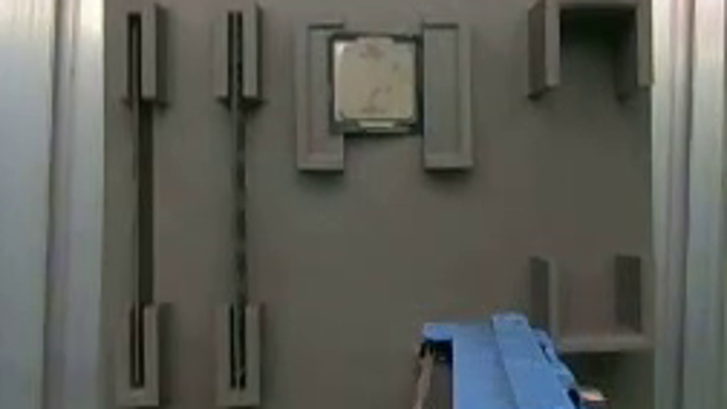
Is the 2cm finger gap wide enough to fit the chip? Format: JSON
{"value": false}
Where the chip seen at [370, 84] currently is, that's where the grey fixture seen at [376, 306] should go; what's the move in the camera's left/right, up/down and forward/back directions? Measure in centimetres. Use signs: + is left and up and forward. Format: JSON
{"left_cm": 0.2, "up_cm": 8.3, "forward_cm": -0.6}
